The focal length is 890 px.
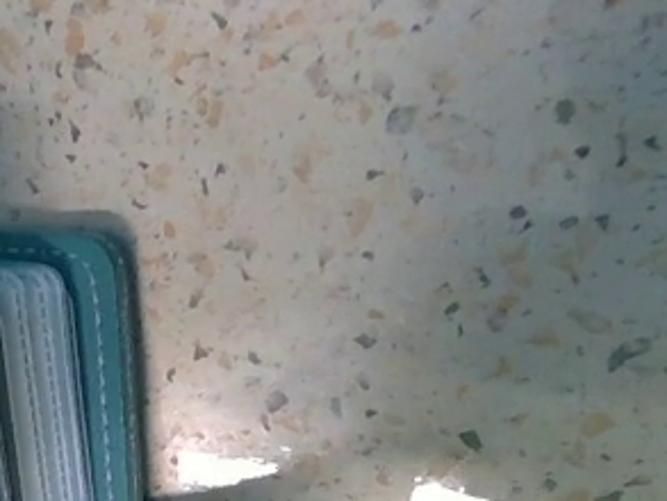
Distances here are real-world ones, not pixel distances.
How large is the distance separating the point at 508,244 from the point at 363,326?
2.1cm

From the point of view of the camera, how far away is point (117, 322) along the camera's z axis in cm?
11.9

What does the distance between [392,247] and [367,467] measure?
3.0cm

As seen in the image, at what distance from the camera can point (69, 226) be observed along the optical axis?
0.124 m

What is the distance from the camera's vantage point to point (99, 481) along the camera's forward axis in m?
0.122

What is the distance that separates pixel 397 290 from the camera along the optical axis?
0.363 ft

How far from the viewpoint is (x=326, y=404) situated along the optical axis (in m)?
0.117

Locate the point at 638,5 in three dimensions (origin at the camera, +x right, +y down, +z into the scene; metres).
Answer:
(0.030, -0.024, 0.096)

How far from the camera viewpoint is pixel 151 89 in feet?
0.379

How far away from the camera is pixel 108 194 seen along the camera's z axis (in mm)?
121

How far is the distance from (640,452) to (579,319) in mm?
17

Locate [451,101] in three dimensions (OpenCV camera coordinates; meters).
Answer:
(0.013, -0.016, 0.104)

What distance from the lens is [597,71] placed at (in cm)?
9.9

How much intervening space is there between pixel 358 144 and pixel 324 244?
0.043 ft

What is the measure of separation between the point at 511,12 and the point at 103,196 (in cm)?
5.7

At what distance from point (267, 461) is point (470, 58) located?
0.059 meters

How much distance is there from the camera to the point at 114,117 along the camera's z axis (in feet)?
0.387

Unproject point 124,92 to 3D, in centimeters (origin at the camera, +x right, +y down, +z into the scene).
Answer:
(-2.7, -2.0, 11.7)
